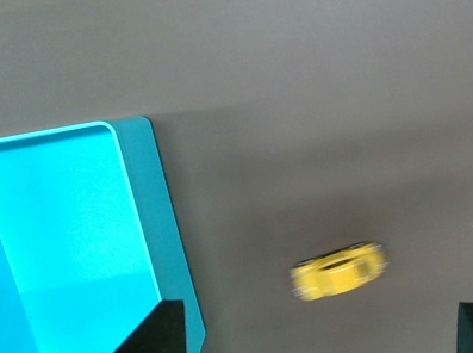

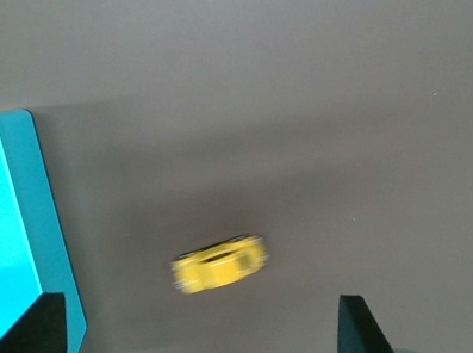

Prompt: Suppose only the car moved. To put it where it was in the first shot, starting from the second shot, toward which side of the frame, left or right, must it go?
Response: Right

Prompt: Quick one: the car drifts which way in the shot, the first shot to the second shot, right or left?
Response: Left

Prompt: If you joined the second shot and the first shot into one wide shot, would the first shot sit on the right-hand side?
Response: No

